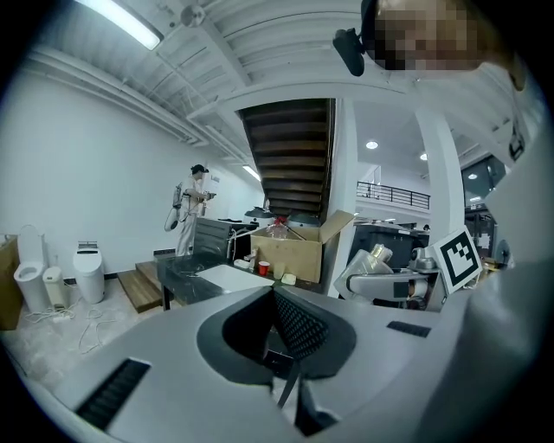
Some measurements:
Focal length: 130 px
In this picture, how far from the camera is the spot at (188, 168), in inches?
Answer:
Maybe 92.4 in.
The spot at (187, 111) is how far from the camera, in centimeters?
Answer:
Its depth is about 153.4 cm.
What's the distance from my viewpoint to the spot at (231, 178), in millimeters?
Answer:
The camera is 3777 mm from the spot at (231, 178).
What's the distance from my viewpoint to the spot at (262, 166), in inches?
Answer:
Depth: 93.4 in.
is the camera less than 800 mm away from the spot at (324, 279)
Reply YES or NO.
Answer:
NO
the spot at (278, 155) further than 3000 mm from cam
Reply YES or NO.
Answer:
NO
